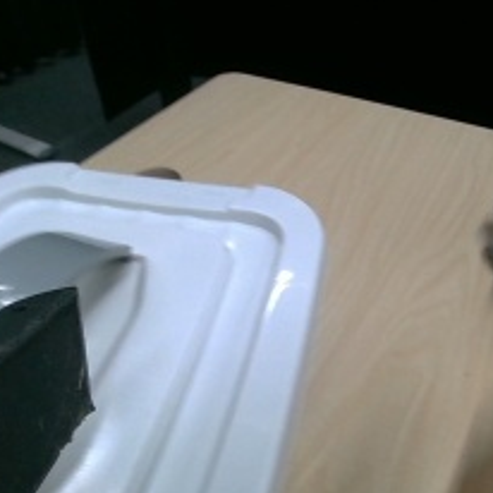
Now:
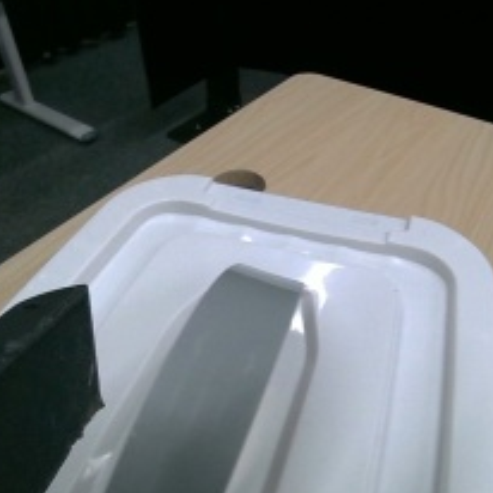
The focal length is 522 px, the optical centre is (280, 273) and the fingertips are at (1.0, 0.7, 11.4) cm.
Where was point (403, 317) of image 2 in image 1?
[231, 273]
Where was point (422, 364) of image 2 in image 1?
[239, 313]
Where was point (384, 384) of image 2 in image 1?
[200, 331]
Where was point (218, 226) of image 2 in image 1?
[78, 207]
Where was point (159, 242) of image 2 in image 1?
[21, 225]
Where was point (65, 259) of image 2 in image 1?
out of view
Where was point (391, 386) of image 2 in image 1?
[206, 333]
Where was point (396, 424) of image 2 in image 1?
[204, 365]
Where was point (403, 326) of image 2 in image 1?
[230, 281]
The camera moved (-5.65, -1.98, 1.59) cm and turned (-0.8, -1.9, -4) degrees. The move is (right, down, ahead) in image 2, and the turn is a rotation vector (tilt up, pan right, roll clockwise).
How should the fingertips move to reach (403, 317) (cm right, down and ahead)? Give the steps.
Match in image 1: (231, 273)
Lens distortion: small
With the camera's turn undone = (231, 273) rotated by (0.8, 1.9, 4) degrees = (249, 263)
Disparity in x = 249 - 403 = -154 px
Pixels from centre = 249 - 280 = -31 px
Depth = (focal length * move right - pixels from centre * move ahead) / disparity = (522 * (-5.65) - (-31) * 1.59) / (-154) = (-2949.3 - (-49.29)) / (-154) = -2900.01 / (-154) = 18.8 cm
Right of the camera = (x - centre x) * depth / focal length = (403 - 280) * 18.8 / 522 = 4.4 cm
Down from the camera = (y - centre y) * depth / focal length = (317 - 273) * 18.8 / 522 = 1.6 cm
From the fingertips = (right, down, depth) - fingertips = (4.4, 1.6, 18.8) - (1.0, 0.7, 11.4) = (3.4, 0.9, 7.4) cm
If I closed now, would that point be between the fingertips? no
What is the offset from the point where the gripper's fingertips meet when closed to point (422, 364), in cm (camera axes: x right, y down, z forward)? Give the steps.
Match in image 1: (239, 313)
Lens distortion: small
With the camera's turn undone = (239, 313) rotated by (0.8, 1.9, 4) degrees = (254, 303)
Disparity in x = 254 - 422 = -168 px
Pixels from centre = 254 - 280 = -26 px
Depth = (focal length * move right - pixels from centre * move ahead) / disparity = (522 * (-5.65) - (-26) * 1.59) / (-168) = (-2949.3 - (-41.34)) / (-168) = -2907.96 / (-168) = 17.3 cm
Right of the camera = (x - centre x) * depth / focal length = (422 - 280) * 17.3 / 522 = 4.7 cm
Down from the camera = (y - centre y) * depth / focal length = (364 - 273) * 17.3 / 522 = 3.0 cm
From the fingertips = (right, down, depth) - fingertips = (4.7, 3.0, 17.3) - (1.0, 0.7, 11.4) = (3.7, 2.3, 5.9) cm
If I closed now, would that point be between the fingertips? no
